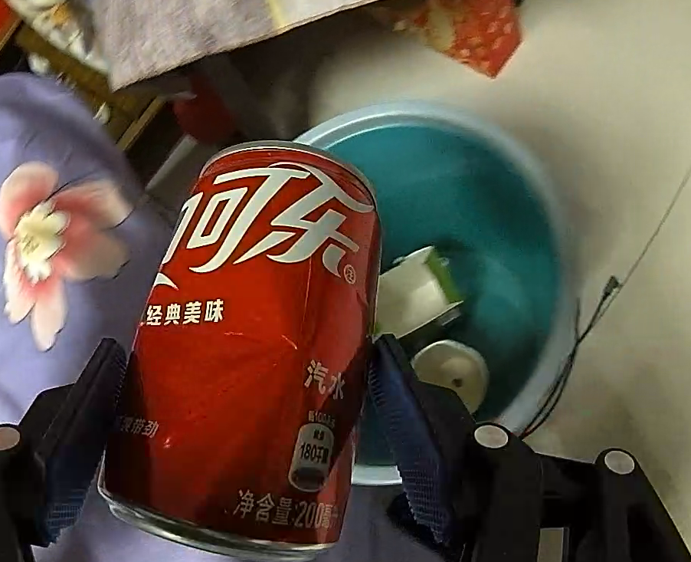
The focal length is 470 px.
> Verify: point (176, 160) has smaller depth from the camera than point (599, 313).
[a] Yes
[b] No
[b] No
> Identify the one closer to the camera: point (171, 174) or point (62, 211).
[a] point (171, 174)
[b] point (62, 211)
[b] point (62, 211)
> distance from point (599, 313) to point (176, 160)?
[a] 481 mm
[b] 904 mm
[b] 904 mm
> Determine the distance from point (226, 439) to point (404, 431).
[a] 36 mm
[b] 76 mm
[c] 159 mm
[a] 36 mm
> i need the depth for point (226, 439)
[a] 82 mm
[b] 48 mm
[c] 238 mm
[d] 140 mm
[a] 82 mm
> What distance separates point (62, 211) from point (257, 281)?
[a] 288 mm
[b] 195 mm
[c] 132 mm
[a] 288 mm
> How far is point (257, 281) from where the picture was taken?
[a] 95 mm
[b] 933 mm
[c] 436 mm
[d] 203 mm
[a] 95 mm
